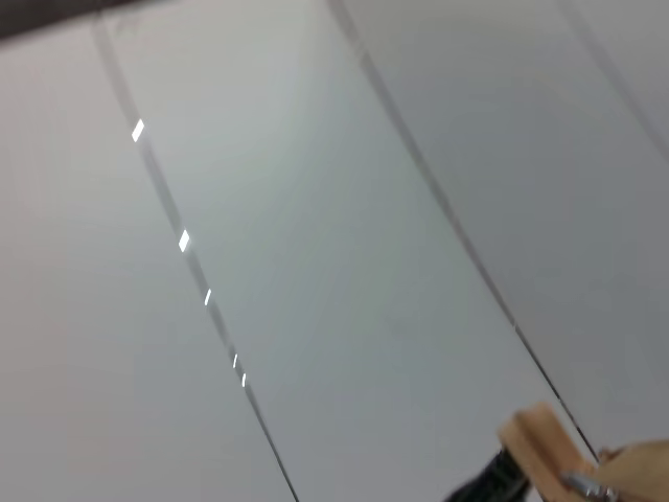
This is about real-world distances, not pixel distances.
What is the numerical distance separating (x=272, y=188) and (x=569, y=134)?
1.436ft

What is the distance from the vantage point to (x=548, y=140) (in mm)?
840

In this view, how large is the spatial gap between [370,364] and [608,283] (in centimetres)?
34.0

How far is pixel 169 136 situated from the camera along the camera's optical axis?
0.997m

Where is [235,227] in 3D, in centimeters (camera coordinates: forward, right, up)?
(96.3, -16.1, 3.8)

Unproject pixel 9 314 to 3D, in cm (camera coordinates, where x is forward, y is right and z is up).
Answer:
(89.5, -46.4, -8.6)

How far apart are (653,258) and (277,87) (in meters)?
0.619

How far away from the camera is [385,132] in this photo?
1.037m

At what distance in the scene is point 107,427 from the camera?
862 millimetres

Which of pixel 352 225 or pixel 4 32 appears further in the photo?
pixel 4 32

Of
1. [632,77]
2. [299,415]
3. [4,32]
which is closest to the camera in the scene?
[632,77]

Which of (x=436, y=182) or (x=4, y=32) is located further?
(x=4, y=32)

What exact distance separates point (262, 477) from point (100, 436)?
0.735ft

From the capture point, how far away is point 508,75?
86.8 centimetres

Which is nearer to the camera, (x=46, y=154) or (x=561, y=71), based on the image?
(x=561, y=71)

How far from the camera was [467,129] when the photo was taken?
37.02 inches

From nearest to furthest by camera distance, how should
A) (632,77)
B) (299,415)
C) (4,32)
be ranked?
(632,77), (299,415), (4,32)

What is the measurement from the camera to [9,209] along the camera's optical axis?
0.939m

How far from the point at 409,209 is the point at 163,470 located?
519mm

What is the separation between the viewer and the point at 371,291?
3.129 feet

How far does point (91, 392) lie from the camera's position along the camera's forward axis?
0.872 meters

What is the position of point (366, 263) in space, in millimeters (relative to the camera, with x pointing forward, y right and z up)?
(966, 38, -16)

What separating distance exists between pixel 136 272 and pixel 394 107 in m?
0.489
